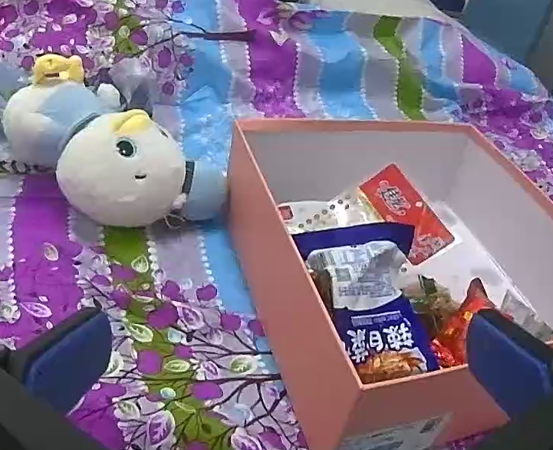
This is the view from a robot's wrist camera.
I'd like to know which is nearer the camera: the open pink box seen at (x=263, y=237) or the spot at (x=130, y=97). That would be the open pink box seen at (x=263, y=237).
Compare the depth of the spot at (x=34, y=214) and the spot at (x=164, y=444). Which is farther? The spot at (x=34, y=214) is deeper.
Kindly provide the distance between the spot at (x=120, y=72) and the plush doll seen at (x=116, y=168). approx 8.7 in
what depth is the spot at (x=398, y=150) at Depth: 26.5 in.
